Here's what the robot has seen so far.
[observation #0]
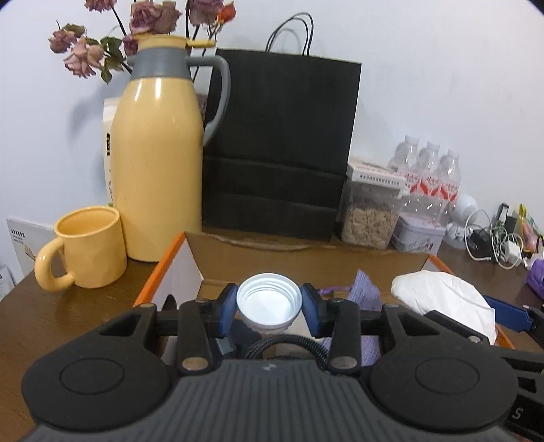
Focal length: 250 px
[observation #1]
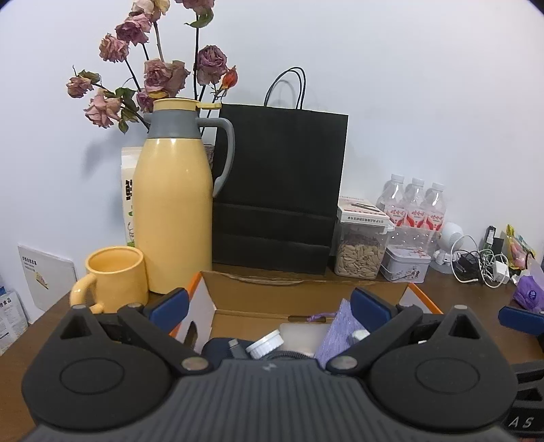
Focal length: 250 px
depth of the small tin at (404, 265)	49.3 centimetres
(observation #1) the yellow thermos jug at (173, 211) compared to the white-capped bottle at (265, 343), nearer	The white-capped bottle
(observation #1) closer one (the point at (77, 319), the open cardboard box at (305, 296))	The point at (77, 319)
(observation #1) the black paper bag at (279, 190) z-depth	49.1 centimetres
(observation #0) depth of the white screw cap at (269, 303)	13.4 centimetres
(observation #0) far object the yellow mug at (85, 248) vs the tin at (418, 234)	The tin
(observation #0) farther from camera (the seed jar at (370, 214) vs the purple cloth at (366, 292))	The seed jar
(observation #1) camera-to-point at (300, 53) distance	49.7 centimetres
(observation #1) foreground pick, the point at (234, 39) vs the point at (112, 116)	The point at (112, 116)
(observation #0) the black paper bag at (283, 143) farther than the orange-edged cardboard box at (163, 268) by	19.9 centimetres
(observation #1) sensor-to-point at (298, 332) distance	28.0 centimetres
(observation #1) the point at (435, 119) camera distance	51.9 centimetres
